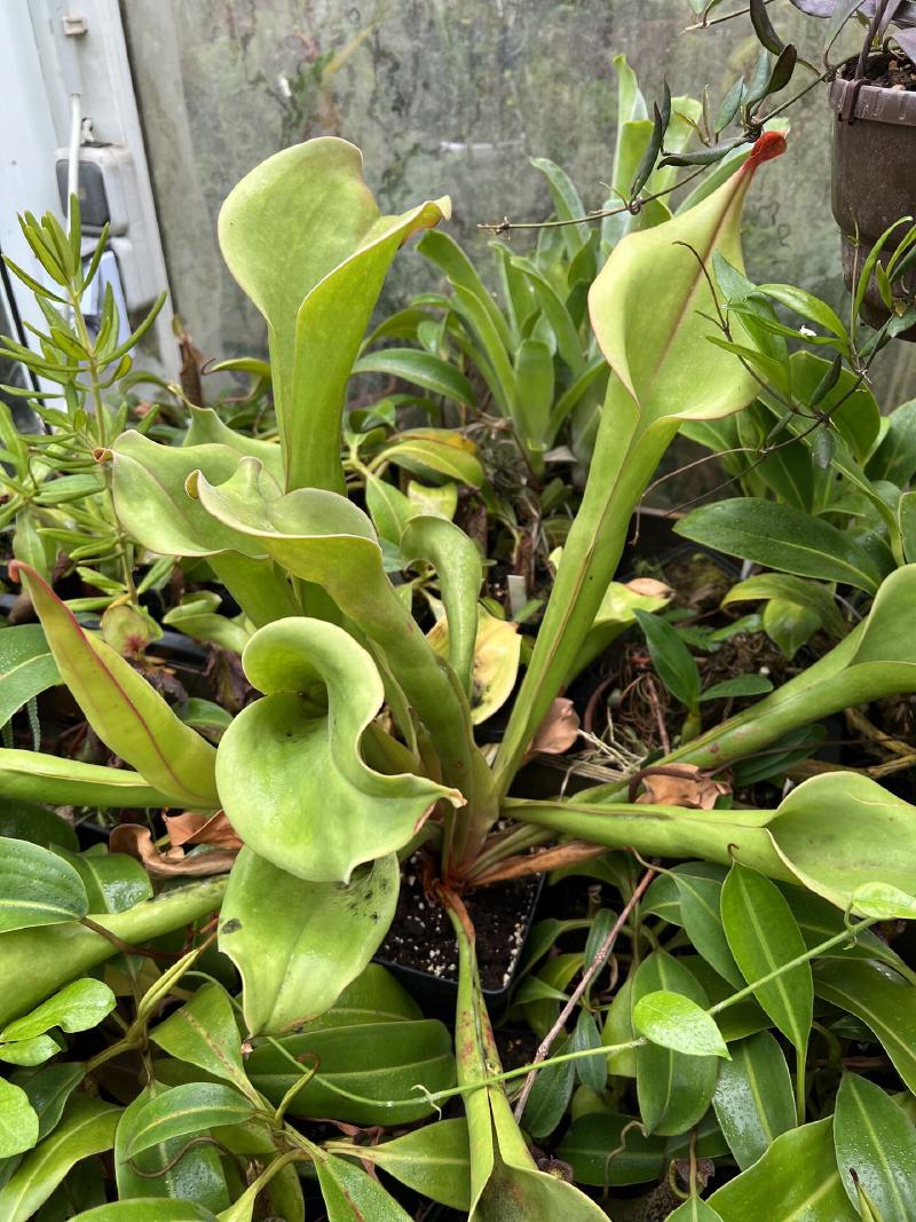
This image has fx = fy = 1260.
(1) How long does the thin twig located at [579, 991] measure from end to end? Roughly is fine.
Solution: The longest visible dimension of the thin twig located at [579, 991] is 143 millimeters.
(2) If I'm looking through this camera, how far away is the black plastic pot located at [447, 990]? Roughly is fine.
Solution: The range from the camera to the black plastic pot located at [447, 990] is 671 millimeters.
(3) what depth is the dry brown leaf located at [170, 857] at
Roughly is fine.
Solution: The camera is separated from the dry brown leaf located at [170, 857] by 667 millimeters.
